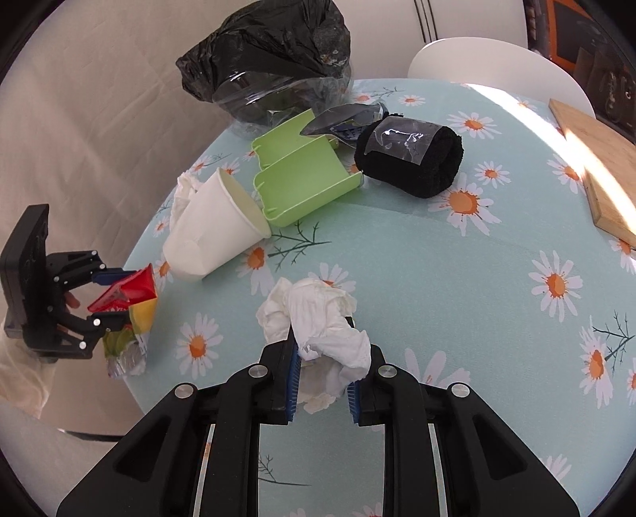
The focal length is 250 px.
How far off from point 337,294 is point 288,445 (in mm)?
112

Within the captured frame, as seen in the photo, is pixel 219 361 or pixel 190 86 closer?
pixel 219 361

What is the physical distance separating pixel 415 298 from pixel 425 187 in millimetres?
80

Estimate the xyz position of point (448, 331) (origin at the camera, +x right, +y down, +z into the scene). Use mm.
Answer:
(83, 42, 134)

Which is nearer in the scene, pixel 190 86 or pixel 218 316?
pixel 218 316

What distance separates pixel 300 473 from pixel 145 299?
0.646ft

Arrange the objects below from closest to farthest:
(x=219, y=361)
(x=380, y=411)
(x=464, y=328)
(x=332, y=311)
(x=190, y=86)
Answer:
(x=380, y=411) → (x=332, y=311) → (x=464, y=328) → (x=219, y=361) → (x=190, y=86)

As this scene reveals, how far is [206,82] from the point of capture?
0.219 m

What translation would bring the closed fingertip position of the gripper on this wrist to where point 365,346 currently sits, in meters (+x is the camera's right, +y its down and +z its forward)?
(0.017, -0.006, -0.044)

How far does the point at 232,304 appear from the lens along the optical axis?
20.2 cm

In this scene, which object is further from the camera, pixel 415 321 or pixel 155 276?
pixel 155 276

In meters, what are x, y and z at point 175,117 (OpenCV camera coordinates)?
(-0.377, -0.391, 0.486)

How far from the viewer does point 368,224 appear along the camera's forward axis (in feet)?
0.631

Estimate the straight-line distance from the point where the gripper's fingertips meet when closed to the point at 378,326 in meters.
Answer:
0.045

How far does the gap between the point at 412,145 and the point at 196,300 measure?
234 mm

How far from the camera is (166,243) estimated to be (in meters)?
0.196

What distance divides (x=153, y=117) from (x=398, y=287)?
26.25 inches

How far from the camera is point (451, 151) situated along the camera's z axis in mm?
154

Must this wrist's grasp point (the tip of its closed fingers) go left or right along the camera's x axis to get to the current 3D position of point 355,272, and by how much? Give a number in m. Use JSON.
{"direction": "right", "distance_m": 0.027}

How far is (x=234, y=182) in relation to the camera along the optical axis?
0.706ft

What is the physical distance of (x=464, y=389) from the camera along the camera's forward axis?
63 mm

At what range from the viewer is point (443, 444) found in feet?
0.179

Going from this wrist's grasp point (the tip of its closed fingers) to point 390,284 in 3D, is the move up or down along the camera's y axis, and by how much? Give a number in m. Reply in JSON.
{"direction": "up", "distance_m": 0.022}

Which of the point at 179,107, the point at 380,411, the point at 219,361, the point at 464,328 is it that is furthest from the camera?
the point at 179,107

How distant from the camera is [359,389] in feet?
0.248

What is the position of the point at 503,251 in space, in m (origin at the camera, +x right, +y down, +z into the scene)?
(0.136, -0.009, 0.141)

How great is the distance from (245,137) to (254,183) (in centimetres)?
18.8
